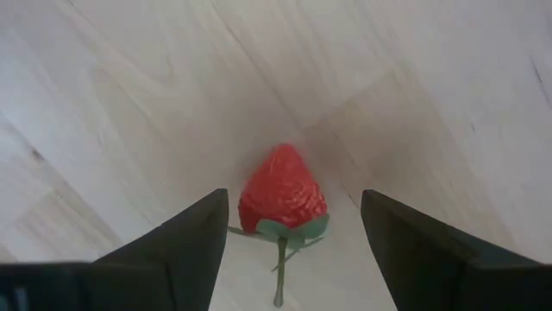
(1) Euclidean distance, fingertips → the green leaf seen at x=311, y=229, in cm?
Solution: 1.4 cm
